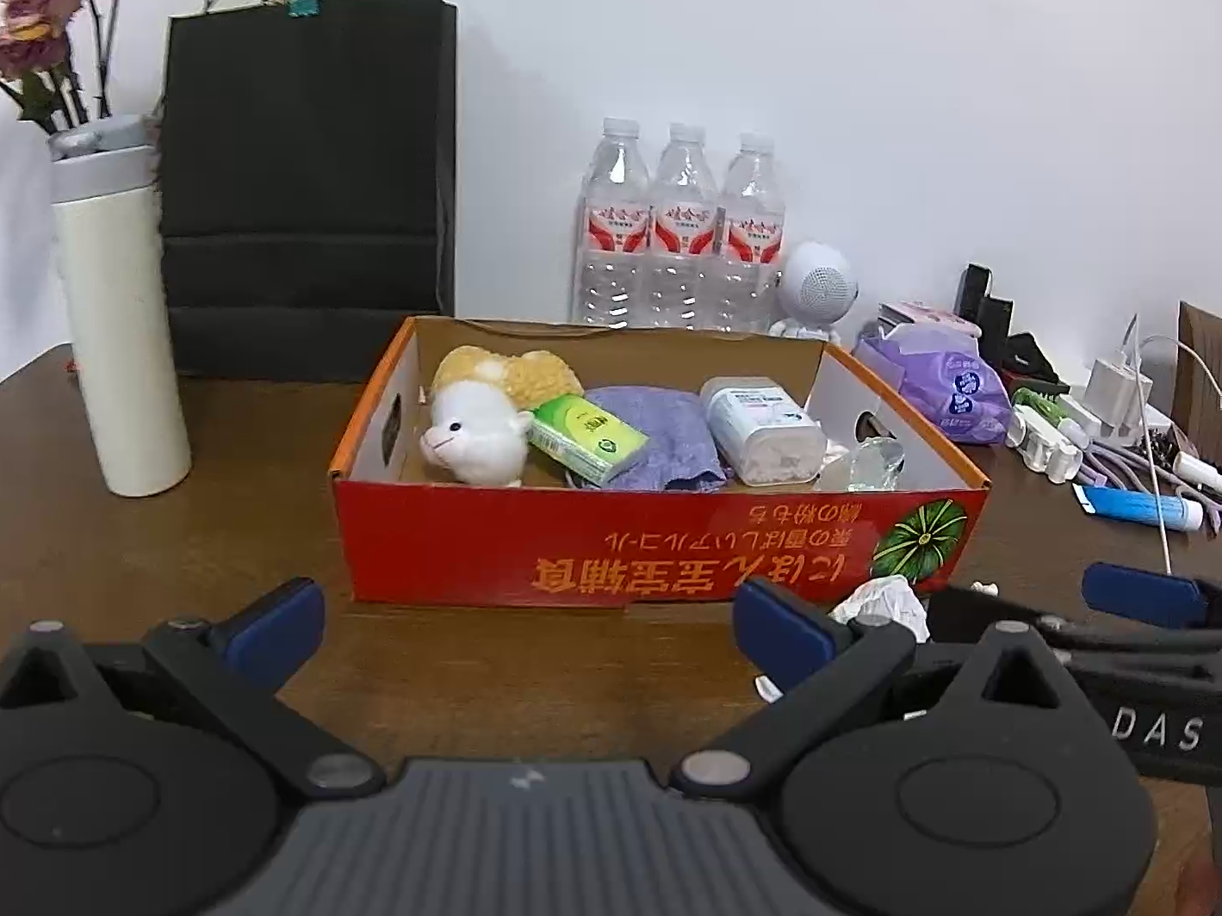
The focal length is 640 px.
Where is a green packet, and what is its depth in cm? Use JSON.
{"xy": [590, 438], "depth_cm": 37.6}
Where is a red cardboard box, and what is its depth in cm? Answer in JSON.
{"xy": [620, 546], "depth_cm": 27.3}
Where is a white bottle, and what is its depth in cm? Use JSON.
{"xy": [762, 425], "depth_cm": 38.8}
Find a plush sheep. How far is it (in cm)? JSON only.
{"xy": [478, 430], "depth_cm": 36.4}
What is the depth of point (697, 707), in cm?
24.3
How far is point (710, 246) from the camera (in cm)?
54.5
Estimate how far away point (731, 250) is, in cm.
54.1
